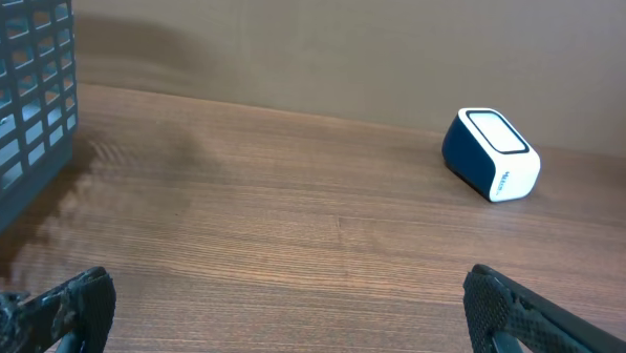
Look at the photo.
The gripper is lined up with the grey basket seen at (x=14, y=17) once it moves 21 cm to the left and 6 cm up.
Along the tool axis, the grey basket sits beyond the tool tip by 20 cm.
